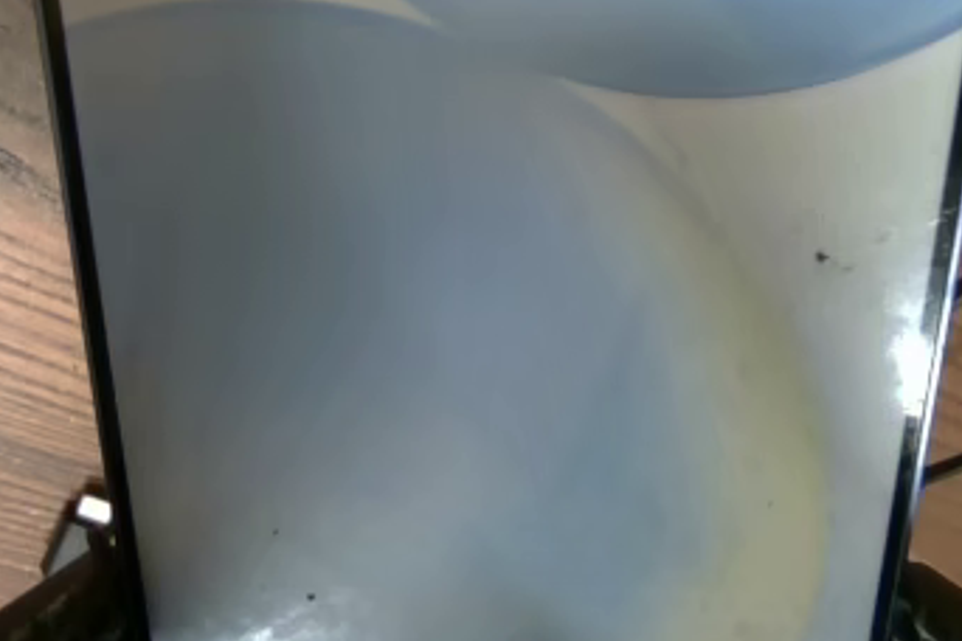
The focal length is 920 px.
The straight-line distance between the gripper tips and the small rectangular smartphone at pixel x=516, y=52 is 0.057 metres.
